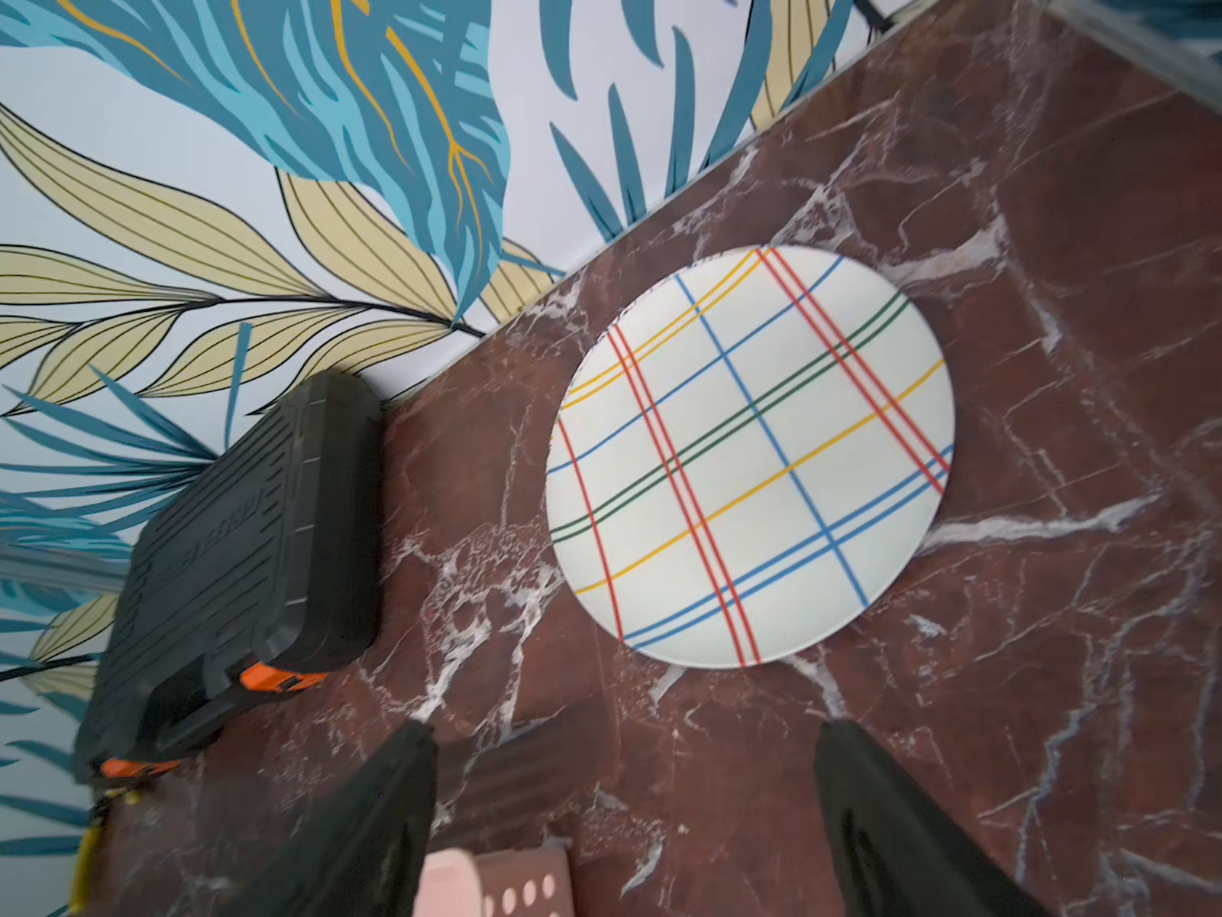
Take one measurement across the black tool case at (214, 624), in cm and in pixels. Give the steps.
Physical size ≈ 38.4 cm
Opposite edges: (74, 756), (380, 471)
Apparent size = sqrt((380 - 74)^2 + (756 - 471)^2) = 418 px
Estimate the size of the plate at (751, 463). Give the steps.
Physical size ≈ 24.8 cm
Opposite edges: (614, 635), (882, 277)
Apparent size = sqrt((882 - 614)^2 + (635 - 277)^2) = 447 px
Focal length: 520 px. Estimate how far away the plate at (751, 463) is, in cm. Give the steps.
Distance from the camera = focal length * physical size / apparent size = 520 * 24.8 / 447 = 28.9 cm
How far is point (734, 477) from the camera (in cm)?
31.4
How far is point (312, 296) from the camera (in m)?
0.486
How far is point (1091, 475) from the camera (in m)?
0.226
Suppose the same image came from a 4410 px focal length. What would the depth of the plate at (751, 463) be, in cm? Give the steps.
Distance from the camera = focal length * physical size / apparent size = 4410 * 24.8 / 447 = 244.7 cm
